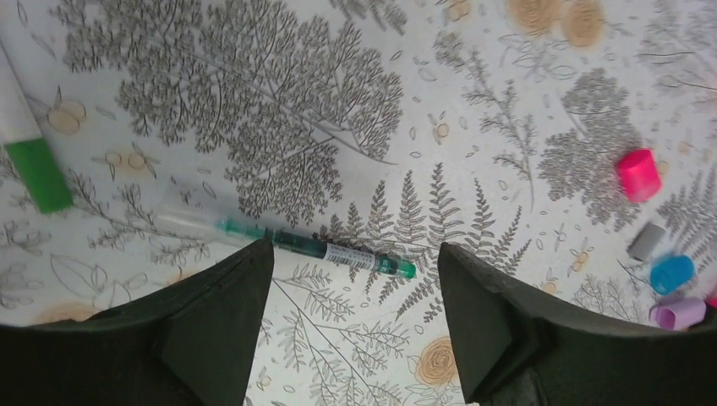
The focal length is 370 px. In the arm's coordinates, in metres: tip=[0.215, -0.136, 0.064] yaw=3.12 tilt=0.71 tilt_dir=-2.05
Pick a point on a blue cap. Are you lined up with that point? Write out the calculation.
Blue cap: pixel (673, 271)
Going straight down, the gripper lands at: (320, 218)
Gap right in the picture ≈ 0.298 m
Gap up in the picture ≈ -0.072 m
Picture right, in the arm's axes = (cos(yaw), sin(yaw)) = (cos(3.12), sin(3.12)) = (-1.000, 0.022)
Picture up, in the arm's axes = (-sin(yaw), cos(yaw)) = (-0.022, -1.000)
Move = gap right · picture right + gap up · picture up = 0.298 · (-1.000, 0.022) + (-0.072) · (-0.022, -1.000) = (-0.296, 0.079) m
New position = tip + move = (0.215, -0.136) + (-0.296, 0.079) = (-0.081, -0.057) m
Distance to move = √((-0.296)² + 0.079²) = 0.306 m
Lined up (within 0.02 m)? 0.306 ≥ 0.02, so no
